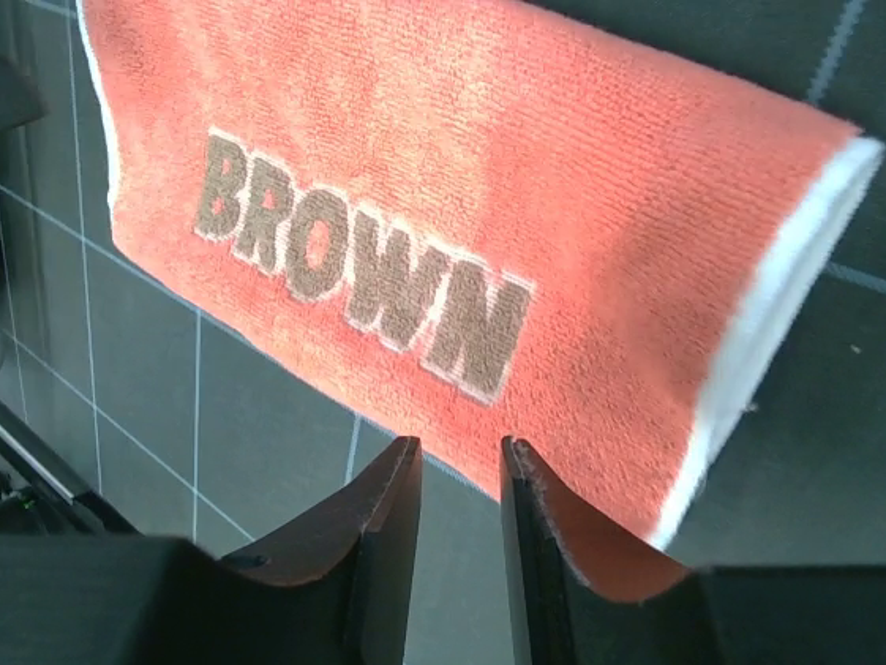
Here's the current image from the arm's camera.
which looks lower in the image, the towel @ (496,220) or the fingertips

The fingertips are lower in the image.

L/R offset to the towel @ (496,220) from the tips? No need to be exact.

1 cm right, approximately.

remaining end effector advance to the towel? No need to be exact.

Approx. 6 cm.

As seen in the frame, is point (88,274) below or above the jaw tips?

Point (88,274) appears above the jaw tips in the frame.

